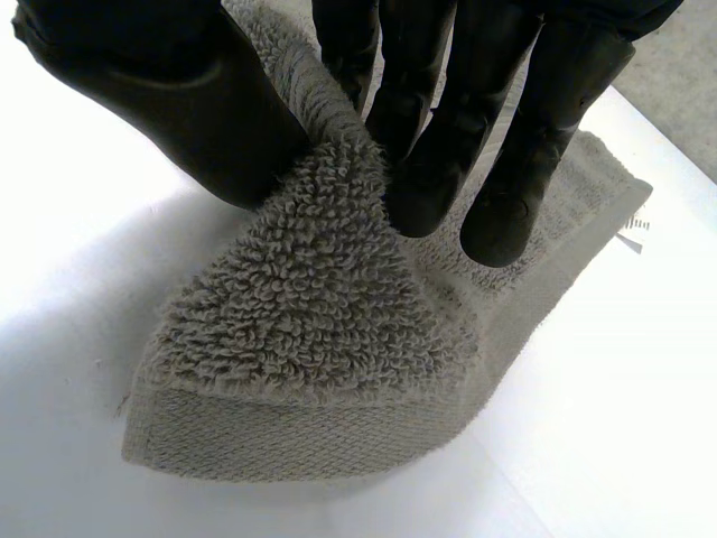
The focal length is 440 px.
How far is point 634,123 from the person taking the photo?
0.499 metres

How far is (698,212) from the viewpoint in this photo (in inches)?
16.29

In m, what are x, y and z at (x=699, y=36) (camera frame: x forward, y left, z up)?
(0.477, -0.375, 0.249)

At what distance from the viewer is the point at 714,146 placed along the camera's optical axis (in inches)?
19.70

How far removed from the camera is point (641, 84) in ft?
1.721

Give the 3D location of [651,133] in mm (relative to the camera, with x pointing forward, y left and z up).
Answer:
(505, -343, 152)

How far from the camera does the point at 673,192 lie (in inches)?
16.54

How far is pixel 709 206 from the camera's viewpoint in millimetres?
443

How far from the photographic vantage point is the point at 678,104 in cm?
50.8

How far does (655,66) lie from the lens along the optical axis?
50.9cm

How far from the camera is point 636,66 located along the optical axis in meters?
0.520
